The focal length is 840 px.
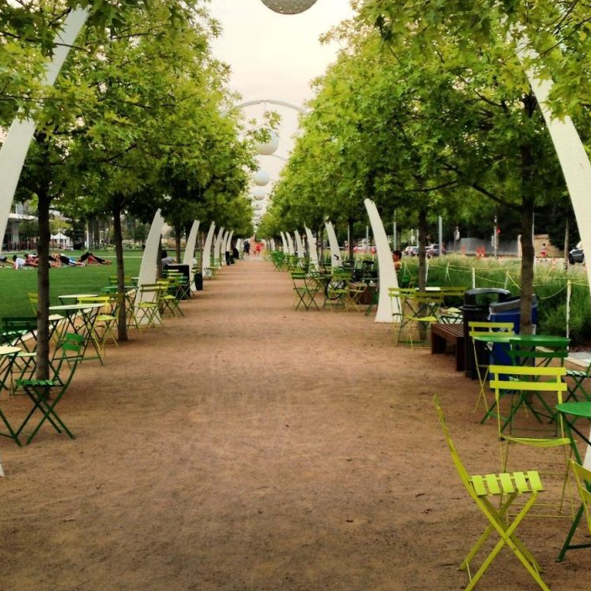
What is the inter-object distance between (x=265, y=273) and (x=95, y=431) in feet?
145

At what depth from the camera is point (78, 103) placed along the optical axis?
8.69 meters

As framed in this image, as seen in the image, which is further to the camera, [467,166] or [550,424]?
[467,166]

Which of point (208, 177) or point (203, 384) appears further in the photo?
point (208, 177)

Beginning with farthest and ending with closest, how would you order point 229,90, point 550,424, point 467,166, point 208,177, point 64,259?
point 64,259 > point 229,90 > point 208,177 > point 467,166 > point 550,424

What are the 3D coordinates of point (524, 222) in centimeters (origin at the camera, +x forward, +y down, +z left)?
(1121, -98, -305)

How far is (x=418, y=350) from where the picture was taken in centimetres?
1528

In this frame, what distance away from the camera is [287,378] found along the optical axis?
12.1 m

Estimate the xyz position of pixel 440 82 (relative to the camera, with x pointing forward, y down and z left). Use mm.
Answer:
(10838, -2773, -1886)

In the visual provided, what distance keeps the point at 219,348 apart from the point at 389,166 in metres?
5.00

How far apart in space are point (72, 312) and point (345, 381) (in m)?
6.55

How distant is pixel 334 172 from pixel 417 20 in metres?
11.7

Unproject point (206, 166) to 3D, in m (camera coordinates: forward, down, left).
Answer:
(14.27, -2.22, 1.53)

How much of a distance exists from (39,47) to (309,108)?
78.2 feet

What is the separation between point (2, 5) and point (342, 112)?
28.5ft

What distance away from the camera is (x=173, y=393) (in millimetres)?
11027

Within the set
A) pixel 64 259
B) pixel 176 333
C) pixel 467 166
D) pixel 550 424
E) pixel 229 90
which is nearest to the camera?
pixel 550 424

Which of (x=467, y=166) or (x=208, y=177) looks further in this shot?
(x=208, y=177)

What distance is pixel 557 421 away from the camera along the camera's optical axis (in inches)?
357

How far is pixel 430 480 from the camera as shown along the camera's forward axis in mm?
6970

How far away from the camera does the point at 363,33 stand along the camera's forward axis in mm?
23117

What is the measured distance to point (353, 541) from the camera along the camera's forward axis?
5525 mm

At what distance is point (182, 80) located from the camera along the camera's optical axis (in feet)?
48.7
